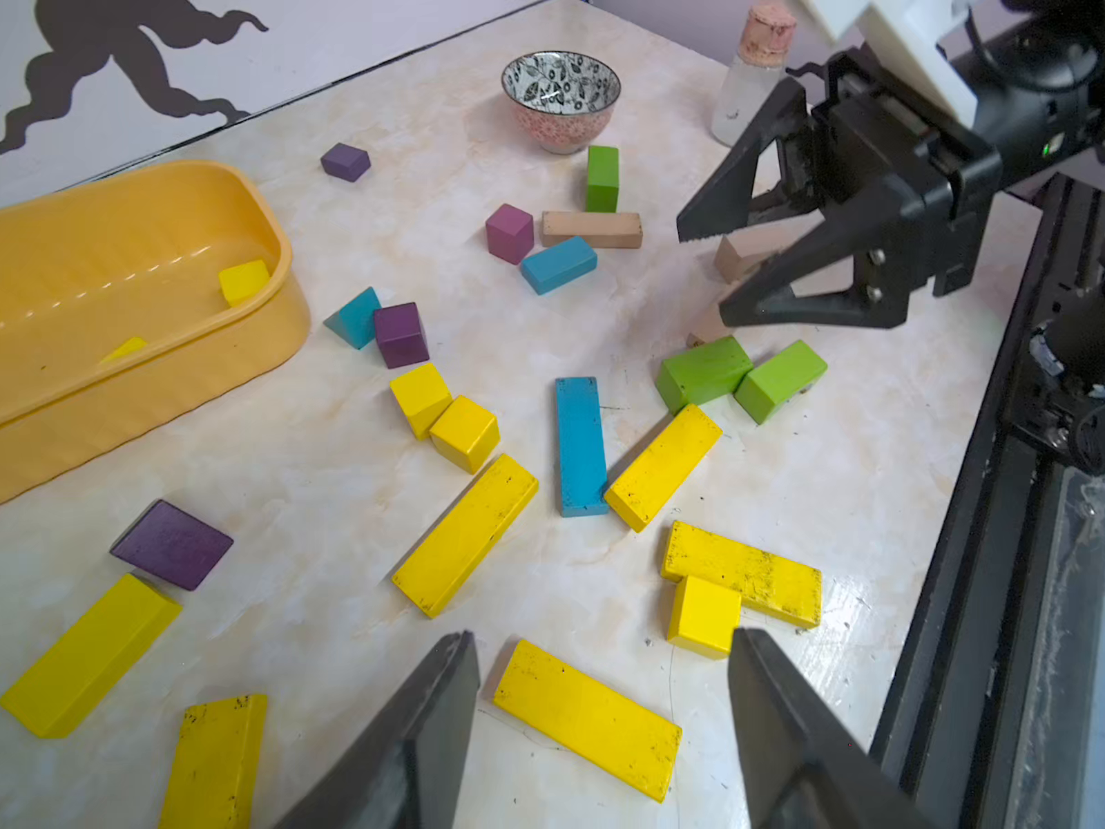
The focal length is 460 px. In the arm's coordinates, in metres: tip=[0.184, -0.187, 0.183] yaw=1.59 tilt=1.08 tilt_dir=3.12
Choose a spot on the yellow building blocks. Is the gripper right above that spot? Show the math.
Yellow building blocks: at (588, 717)
Going straight down, the gripper lands at: (579, 705)
Error right in the picture ≈ 0.005 m
Error up in the picture ≈ -0.004 m
Picture right, in the arm's axes = (cos(yaw), sin(yaw)) = (cos(1.59), sin(1.59)) = (-0.019, 1.000)
Picture up, in the arm's axes = (-sin(yaw), cos(yaw)) = (-1.000, -0.019)
Move = error right × picture right + error up × picture up = 0.005 × (-0.019, 1.000) + (-0.004) × (-1.000, -0.019) = (0.004, 0.005) m
Target = tip + move = (0.184, -0.187) + (0.004, 0.005) = (0.188, -0.182) m
Distance to move = √(0.004² + 0.005²) = 0.006 m
Lined up (within 0.02 m)? 0.006 < 0.02, so yes
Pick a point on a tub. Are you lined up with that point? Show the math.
Tub: at (108, 402)
Going straight down, the gripper lands at: (579, 705)
Error right in the picture ≈ -0.264 m
Error up in the picture ≈ 0.132 m
Picture right, in the arm's axes = (cos(yaw), sin(yaw)) = (cos(1.59), sin(1.59)) = (-0.019, 1.000)
Picture up, in the arm's axes = (-sin(yaw), cos(yaw)) = (-1.000, -0.019)
Move = error right × picture right + error up × picture up = -0.264 × (-0.019, 1.000) + 0.132 × (-1.000, -0.019) = (-0.127, -0.267) m
Target = tip + move = (0.184, -0.187) + (-0.127, -0.267) = (0.057, -0.454) m
Distance to move = √((-0.127)² + (-0.267)²) = 0.296 m
Lined up (within 0.02 m)? 0.296 ≥ 0.02, so no
